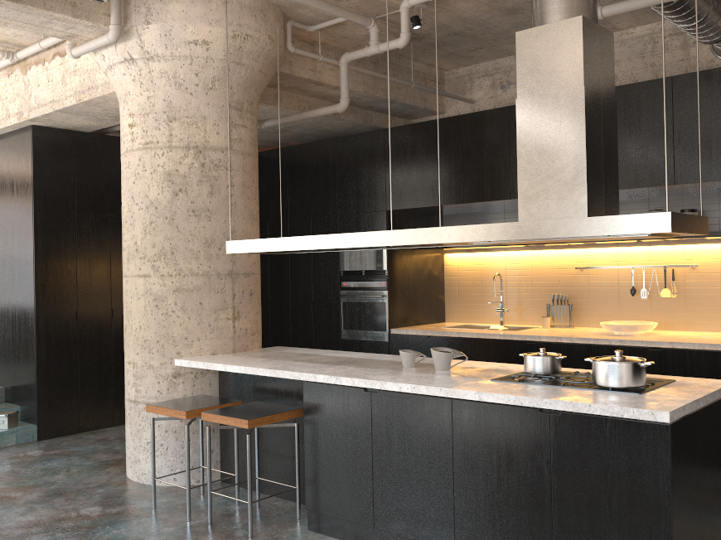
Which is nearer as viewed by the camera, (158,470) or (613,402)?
(613,402)

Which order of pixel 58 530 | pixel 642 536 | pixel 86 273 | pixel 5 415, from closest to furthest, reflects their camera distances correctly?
pixel 642 536
pixel 58 530
pixel 5 415
pixel 86 273

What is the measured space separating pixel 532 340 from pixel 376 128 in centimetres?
317

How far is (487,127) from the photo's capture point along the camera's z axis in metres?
6.75

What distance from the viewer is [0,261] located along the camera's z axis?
24.8 feet

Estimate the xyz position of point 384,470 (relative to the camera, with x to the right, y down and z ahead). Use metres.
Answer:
(0.13, 1.10, 4.03)

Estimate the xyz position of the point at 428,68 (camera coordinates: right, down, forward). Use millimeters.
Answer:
(745, -2225, 8064)

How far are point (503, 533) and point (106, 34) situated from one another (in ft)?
13.7

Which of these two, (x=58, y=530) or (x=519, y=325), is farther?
(x=519, y=325)

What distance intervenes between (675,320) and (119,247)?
554 cm

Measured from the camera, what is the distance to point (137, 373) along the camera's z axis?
18.3 feet

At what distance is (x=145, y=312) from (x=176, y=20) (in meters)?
2.13

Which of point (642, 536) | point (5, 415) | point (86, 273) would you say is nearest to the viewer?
point (642, 536)

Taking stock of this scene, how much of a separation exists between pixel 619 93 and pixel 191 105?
11.1 feet

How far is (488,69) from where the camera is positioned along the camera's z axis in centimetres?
792

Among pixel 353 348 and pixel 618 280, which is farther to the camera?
pixel 353 348

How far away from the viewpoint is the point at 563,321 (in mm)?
7220

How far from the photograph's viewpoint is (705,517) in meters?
3.33

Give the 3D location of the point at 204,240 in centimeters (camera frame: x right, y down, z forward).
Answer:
(-116, -22, 550)

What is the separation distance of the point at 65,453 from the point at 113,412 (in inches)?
43.8

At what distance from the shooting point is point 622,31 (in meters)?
6.92

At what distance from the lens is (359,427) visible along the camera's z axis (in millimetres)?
4152

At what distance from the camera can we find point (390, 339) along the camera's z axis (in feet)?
24.8
